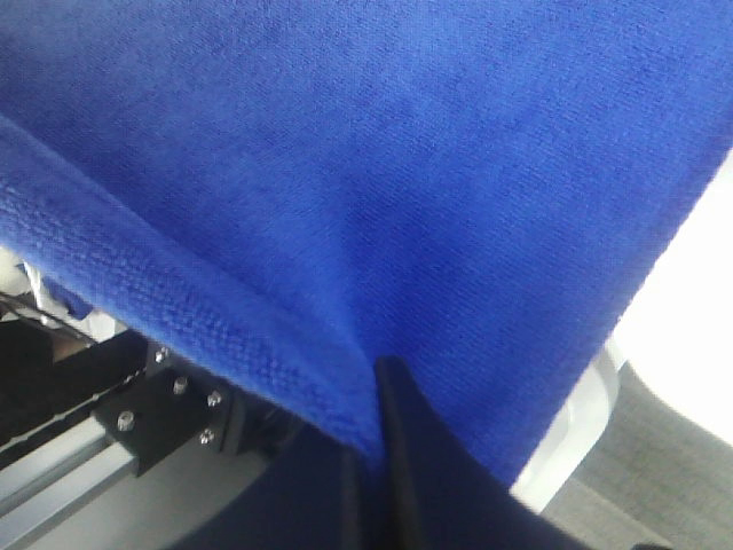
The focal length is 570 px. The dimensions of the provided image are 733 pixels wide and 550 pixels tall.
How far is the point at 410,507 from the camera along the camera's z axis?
69mm

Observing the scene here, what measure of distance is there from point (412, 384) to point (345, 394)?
13 millimetres

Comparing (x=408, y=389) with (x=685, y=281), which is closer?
(x=408, y=389)

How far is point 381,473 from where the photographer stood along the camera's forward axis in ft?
0.285

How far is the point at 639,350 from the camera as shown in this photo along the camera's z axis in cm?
25.2

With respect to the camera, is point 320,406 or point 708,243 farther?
point 708,243

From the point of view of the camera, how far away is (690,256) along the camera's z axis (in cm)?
22.6

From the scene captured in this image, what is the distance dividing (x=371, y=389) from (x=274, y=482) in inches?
1.28

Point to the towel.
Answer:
(343,159)

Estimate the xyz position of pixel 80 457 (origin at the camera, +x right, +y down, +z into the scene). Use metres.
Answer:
(-0.172, 0.122, 0.348)

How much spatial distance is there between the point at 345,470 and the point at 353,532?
15 millimetres

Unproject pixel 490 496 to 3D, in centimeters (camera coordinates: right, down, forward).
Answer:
(1.5, 3.0, 7.1)

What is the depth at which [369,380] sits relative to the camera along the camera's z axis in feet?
0.350

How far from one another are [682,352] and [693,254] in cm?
4.4

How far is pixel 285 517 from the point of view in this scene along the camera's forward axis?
66 millimetres

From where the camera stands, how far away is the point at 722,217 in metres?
0.214

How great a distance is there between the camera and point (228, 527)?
6.4cm

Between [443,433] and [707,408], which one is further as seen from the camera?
[707,408]
